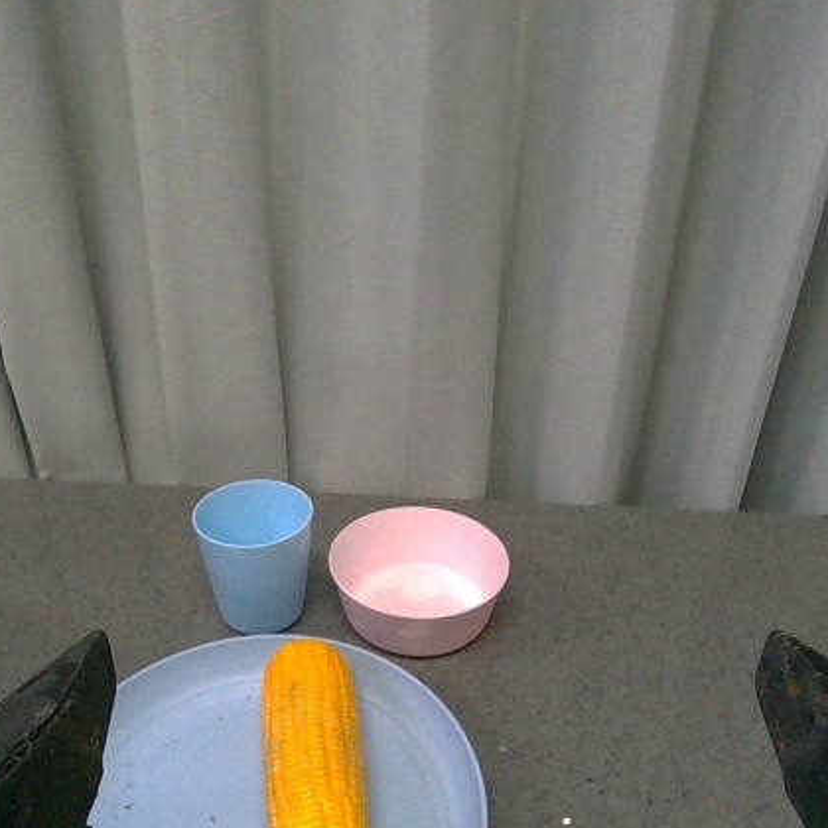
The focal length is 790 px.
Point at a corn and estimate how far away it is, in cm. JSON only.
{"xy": [312, 746], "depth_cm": 38.9}
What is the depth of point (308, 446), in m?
0.68
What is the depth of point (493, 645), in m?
0.52
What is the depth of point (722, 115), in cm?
54.3
